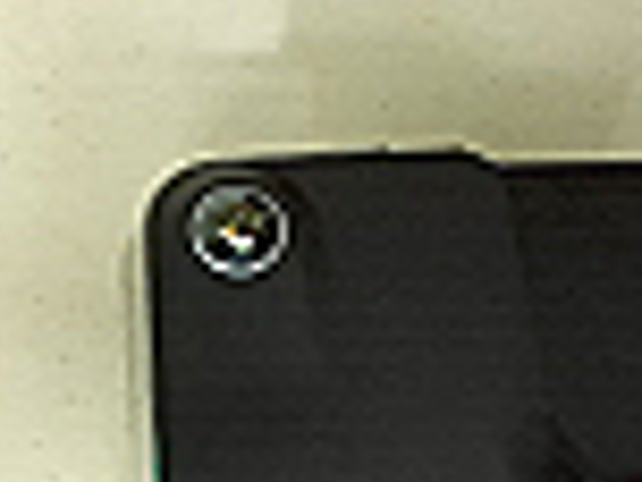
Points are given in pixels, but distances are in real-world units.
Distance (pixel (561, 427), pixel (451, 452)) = 8.4 centimetres
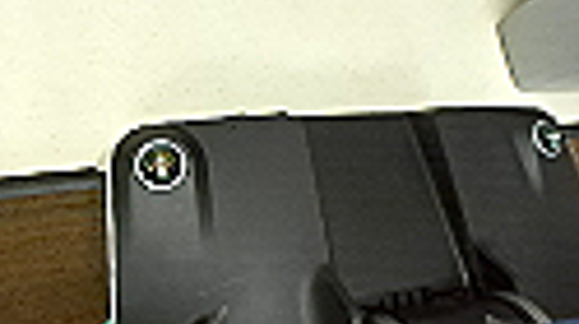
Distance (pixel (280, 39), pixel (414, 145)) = 39.0 centimetres
